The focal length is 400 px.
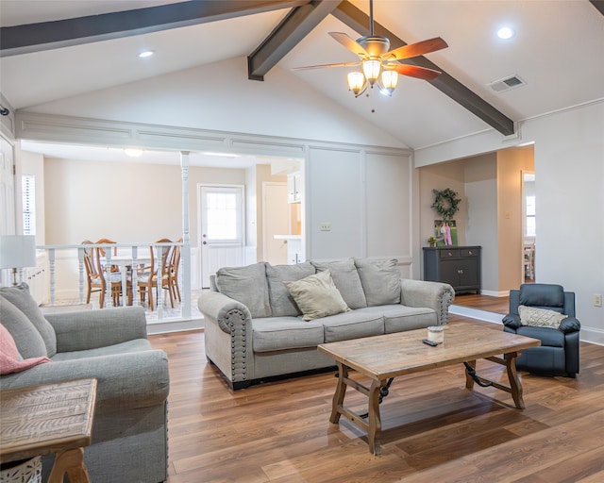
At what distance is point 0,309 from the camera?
1955 mm

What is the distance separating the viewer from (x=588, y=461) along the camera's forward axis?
6.79 ft

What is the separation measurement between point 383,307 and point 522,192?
452 centimetres

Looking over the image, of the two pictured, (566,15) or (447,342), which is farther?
(566,15)

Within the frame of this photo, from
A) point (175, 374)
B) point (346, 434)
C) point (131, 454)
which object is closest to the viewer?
point (131, 454)

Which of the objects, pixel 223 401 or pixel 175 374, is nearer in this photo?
pixel 223 401

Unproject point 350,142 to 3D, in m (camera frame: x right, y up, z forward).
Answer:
(0.74, 1.49, 5.99)

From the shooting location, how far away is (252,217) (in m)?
8.50

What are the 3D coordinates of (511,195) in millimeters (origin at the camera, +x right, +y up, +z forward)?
(3654, 800, 6918)

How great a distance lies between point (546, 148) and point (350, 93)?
8.44ft

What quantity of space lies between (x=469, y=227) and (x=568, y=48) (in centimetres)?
414

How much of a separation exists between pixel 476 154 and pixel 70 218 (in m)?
7.17

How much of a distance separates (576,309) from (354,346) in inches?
130

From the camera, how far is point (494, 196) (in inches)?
270

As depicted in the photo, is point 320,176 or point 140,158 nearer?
point 320,176

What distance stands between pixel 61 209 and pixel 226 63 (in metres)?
4.55

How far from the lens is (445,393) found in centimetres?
298

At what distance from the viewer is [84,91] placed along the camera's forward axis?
14.5ft

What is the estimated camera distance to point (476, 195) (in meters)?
7.21

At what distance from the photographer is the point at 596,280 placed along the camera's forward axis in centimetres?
421

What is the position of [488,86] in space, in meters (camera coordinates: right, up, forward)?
(2.10, 1.75, 4.46)

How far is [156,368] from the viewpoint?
176 centimetres

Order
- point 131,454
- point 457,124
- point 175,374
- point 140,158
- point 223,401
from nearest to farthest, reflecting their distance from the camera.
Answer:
point 131,454 → point 223,401 → point 175,374 → point 457,124 → point 140,158
